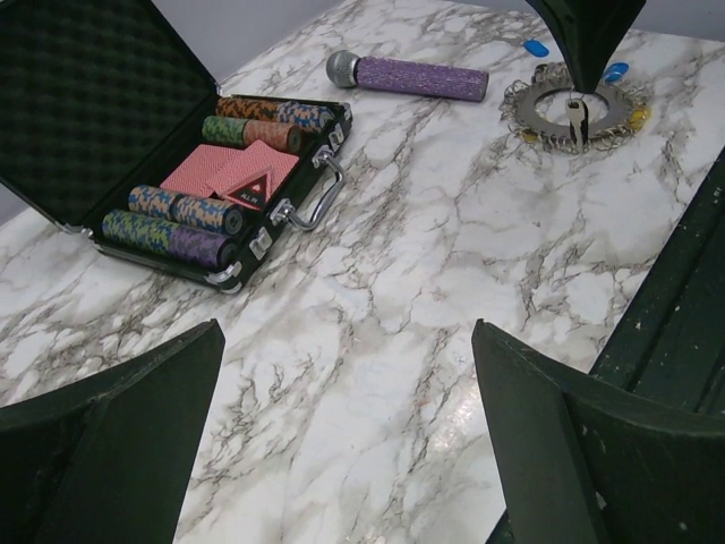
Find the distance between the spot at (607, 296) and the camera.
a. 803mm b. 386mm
b
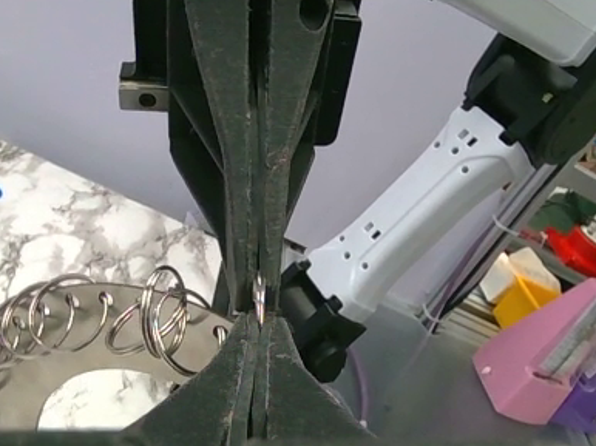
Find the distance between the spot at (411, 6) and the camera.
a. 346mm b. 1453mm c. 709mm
c
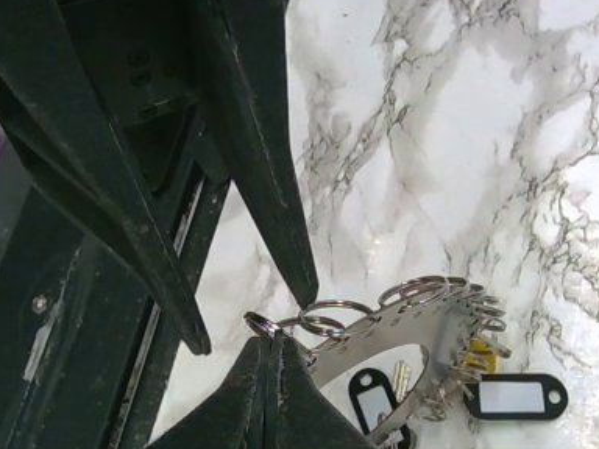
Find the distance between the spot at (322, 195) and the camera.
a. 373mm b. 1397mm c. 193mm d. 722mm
a
